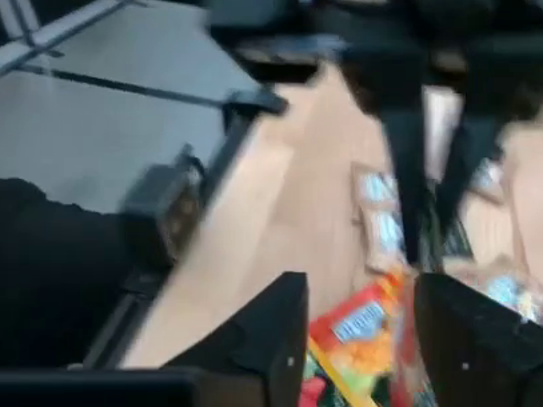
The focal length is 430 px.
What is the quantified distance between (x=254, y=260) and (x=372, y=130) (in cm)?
19.2

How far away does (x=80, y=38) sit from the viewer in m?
2.42

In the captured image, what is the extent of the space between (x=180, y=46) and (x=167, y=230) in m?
2.36

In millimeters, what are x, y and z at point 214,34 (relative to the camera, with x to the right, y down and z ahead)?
(-21, -64, 165)

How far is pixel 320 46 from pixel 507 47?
0.07 metres

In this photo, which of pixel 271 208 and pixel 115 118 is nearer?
pixel 271 208

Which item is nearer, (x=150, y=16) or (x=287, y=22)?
(x=287, y=22)

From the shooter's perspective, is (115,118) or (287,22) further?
(115,118)

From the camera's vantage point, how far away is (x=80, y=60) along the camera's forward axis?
2226 millimetres

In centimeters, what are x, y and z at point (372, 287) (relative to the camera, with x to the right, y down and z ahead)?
(6.3, 5.2, 26.0)

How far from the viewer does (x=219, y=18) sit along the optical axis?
0.16 meters

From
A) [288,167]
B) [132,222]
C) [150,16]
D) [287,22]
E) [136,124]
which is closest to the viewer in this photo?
[287,22]

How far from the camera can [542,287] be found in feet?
0.89

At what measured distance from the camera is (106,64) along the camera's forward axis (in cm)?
221.3

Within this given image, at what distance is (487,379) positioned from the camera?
65mm

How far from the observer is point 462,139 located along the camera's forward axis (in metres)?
0.14

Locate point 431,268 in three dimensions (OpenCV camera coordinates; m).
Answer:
(0.054, 0.022, 0.141)

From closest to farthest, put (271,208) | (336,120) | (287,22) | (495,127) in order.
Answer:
(495,127)
(287,22)
(271,208)
(336,120)

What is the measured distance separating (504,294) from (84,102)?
6.523 ft

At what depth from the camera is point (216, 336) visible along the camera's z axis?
0.227 ft

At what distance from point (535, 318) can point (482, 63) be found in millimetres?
196

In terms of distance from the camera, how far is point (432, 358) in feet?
0.29

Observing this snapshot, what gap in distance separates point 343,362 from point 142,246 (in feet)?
0.43
